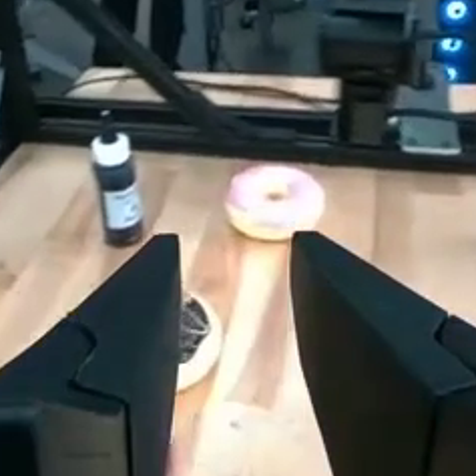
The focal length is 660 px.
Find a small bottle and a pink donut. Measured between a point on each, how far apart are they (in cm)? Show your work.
Small bottle: pixel (113, 151), depth ≈ 50.6 cm
Pink donut: pixel (278, 193), depth ≈ 55.4 cm
Difference across the image ≈ 13.8 cm
Depth difference = 55.4 - 50.6 = 4.8 cm
Distance = √(difference across the image² + depth difference²) = √(13.8² + 4.8²) = 14.6 cm
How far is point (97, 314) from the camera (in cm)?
7.5
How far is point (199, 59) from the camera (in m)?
1.90
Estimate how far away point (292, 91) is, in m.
0.75
